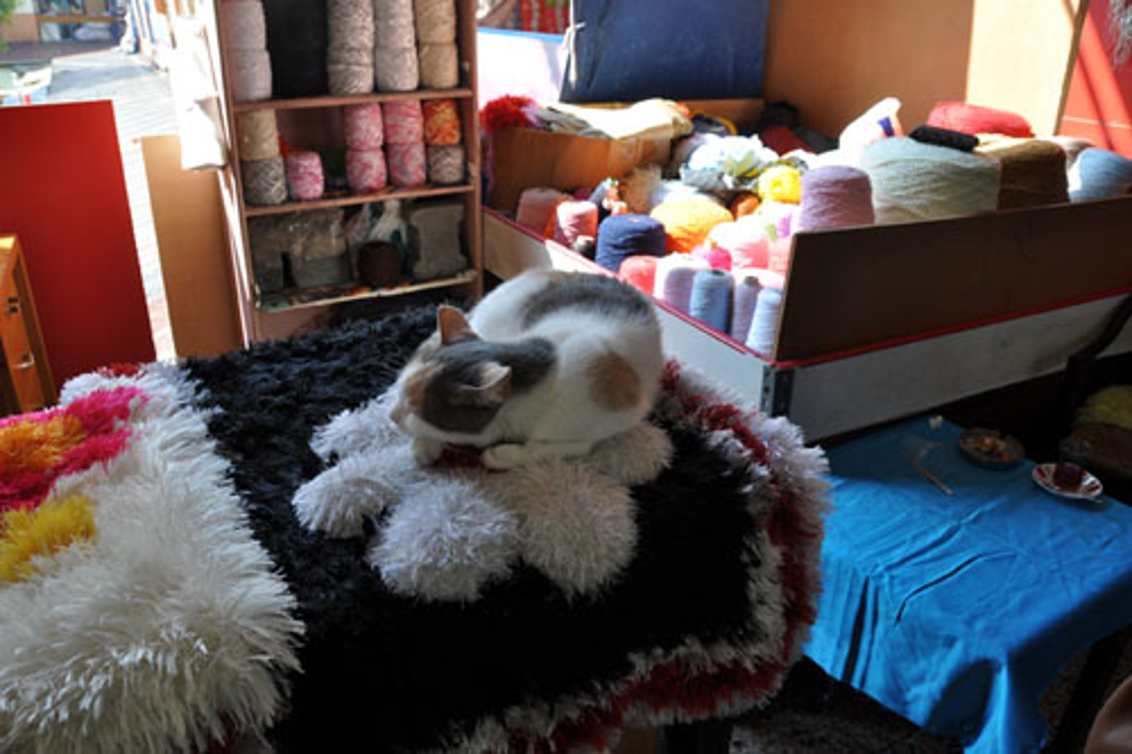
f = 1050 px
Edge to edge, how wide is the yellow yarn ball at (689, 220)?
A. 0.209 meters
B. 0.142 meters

B

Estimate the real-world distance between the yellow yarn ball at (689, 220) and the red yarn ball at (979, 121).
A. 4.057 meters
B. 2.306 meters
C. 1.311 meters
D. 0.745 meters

D

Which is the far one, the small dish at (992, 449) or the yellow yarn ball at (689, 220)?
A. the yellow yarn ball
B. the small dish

A

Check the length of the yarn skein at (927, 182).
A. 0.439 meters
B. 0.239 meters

B

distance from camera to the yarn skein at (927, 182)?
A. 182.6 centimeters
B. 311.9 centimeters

A

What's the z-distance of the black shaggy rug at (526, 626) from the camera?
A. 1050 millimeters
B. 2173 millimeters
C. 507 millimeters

A

